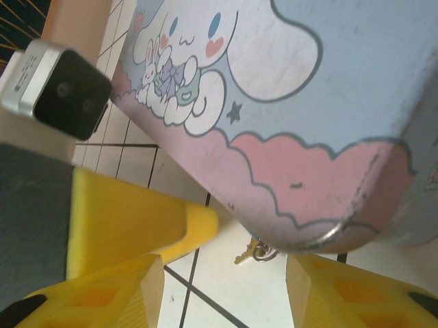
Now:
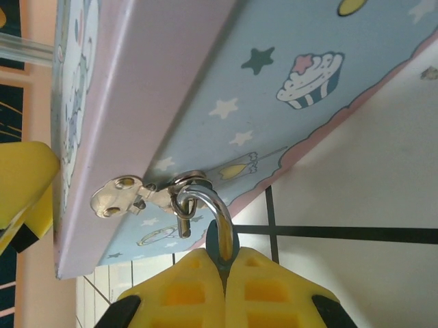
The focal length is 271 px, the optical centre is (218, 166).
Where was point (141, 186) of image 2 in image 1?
moved
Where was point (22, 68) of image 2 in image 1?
out of view
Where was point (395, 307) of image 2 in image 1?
out of view
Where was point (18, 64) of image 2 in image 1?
out of view
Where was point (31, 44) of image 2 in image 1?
out of view
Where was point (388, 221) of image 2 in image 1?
out of view
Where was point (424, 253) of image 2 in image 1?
out of view
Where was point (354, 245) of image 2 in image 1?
out of view
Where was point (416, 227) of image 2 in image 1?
out of view
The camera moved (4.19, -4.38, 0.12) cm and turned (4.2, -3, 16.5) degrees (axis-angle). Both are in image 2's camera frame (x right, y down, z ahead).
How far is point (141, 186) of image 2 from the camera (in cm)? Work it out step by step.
Match in image 1: it moved, so can't triangulate
Depth ≈ 7.4 cm
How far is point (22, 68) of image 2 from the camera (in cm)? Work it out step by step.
Match in image 1: out of view, so can't triangulate
Depth ≈ 66.3 cm
